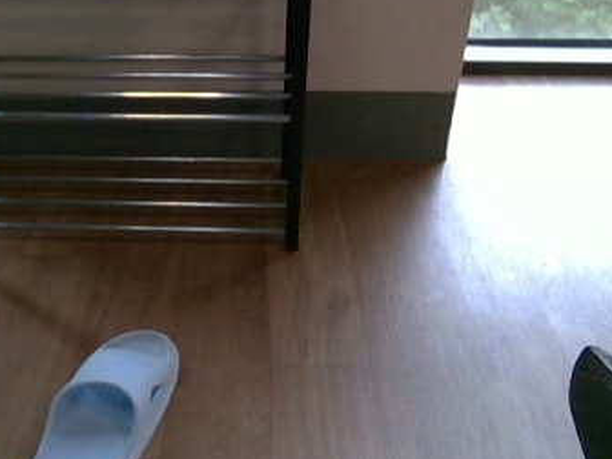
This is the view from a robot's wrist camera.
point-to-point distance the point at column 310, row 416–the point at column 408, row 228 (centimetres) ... 37.0
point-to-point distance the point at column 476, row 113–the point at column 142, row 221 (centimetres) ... 66.1
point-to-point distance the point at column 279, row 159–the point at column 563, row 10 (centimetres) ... 73.5
